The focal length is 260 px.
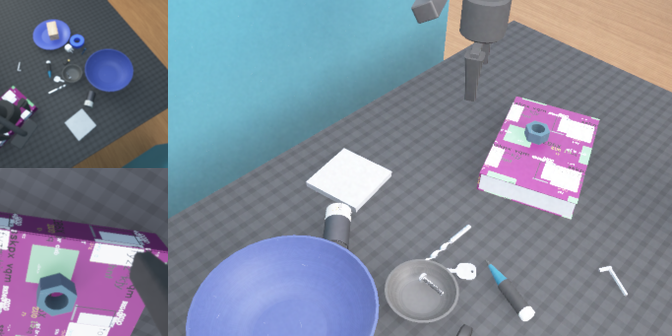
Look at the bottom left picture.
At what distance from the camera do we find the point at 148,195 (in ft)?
0.812

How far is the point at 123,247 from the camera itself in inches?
9.23

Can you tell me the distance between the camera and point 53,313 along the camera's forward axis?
241 mm

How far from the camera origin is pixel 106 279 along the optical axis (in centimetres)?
25.1

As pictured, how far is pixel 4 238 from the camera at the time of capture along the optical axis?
8.26 inches
